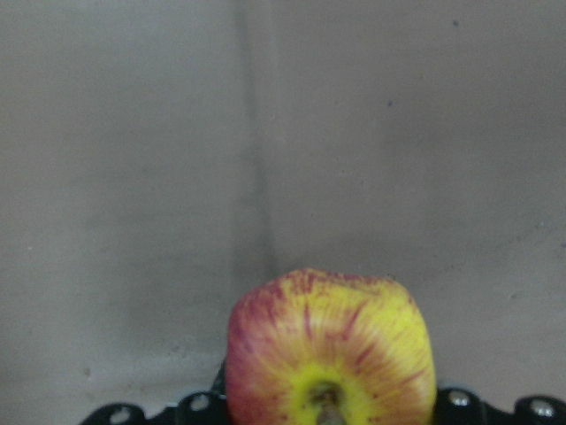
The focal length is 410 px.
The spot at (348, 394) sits 11 centimeters from the camera.
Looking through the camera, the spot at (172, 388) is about 17 centimeters away.
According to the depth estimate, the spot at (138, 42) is 18 centimeters from the camera.
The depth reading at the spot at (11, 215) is 17 centimeters.
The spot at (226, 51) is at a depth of 18 centimeters.
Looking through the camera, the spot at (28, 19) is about 18 centimeters away.
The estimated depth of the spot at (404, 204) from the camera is 17 centimeters.
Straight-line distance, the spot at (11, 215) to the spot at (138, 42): 9 centimeters.
